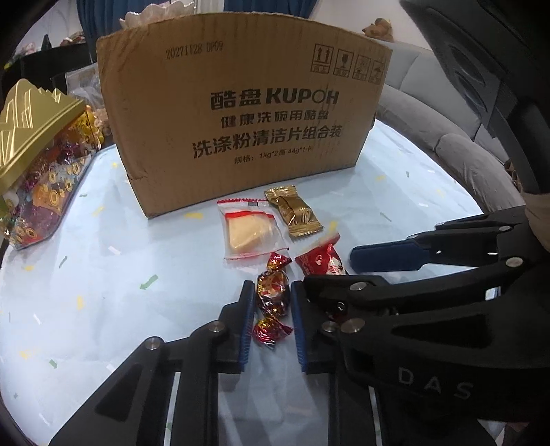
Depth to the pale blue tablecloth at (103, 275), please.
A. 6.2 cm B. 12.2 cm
B. 12.2 cm

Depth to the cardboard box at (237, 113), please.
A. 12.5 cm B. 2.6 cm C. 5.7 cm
A. 12.5 cm

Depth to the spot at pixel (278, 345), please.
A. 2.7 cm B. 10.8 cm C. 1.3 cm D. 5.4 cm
B. 10.8 cm

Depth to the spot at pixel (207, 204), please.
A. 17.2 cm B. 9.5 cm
A. 17.2 cm

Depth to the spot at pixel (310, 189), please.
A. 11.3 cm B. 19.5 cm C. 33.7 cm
B. 19.5 cm

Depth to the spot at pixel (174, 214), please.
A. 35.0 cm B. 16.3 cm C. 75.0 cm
B. 16.3 cm

